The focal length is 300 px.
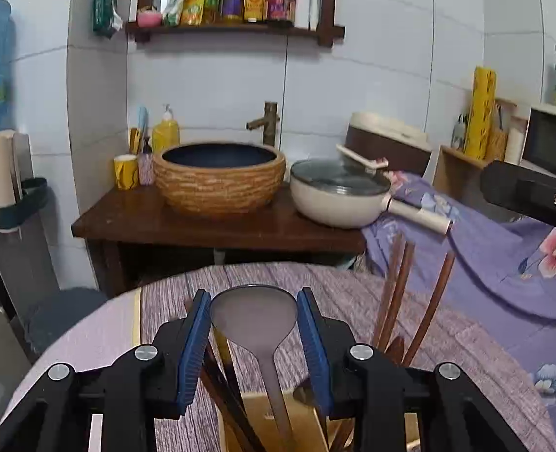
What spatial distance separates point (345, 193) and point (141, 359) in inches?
26.58

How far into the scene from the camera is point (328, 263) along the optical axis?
2.670 feet

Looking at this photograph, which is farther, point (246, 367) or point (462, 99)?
point (462, 99)

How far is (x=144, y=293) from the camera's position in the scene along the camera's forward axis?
47.5cm

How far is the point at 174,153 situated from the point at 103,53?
16.54 inches

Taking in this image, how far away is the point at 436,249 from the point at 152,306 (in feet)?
2.189

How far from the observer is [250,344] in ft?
0.369

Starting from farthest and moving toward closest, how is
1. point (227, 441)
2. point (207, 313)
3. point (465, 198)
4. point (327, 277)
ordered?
point (465, 198)
point (327, 277)
point (227, 441)
point (207, 313)

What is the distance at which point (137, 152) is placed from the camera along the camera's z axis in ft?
3.225

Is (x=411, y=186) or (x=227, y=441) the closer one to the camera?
(x=227, y=441)

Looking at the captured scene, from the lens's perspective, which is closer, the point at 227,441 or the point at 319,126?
the point at 227,441

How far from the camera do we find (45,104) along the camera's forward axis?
57.9 centimetres

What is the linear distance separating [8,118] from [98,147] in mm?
325

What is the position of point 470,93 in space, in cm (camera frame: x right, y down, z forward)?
(85.8, -56.7, 102.9)

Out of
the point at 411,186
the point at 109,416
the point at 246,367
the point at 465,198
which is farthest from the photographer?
the point at 465,198

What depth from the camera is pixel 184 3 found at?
0.759 meters

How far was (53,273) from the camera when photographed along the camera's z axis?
80.0 cm

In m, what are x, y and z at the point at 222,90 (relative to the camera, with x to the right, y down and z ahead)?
(-0.192, -0.484, 0.987)

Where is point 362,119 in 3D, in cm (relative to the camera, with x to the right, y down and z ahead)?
(27.4, -33.7, 89.9)

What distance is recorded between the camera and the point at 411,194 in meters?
0.768

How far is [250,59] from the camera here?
0.945 m

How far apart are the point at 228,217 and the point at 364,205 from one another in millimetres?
346

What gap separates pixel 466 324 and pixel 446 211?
35.5 cm
